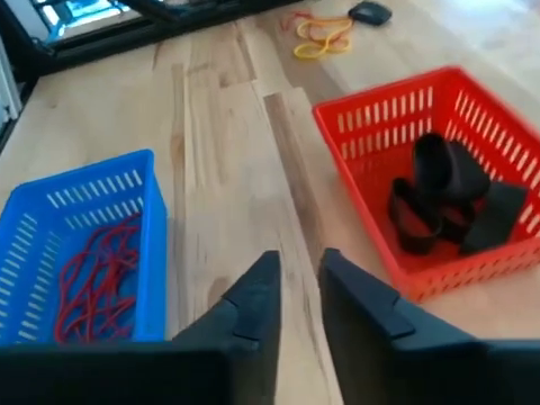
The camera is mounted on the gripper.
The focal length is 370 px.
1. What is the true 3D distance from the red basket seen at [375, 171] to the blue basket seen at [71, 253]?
~9.9 in
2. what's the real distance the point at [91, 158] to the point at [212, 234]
~7.5 in
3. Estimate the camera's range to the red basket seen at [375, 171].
~11.3 in
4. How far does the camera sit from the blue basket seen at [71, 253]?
~11.5 in
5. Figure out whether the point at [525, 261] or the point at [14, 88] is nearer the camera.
the point at [525, 261]
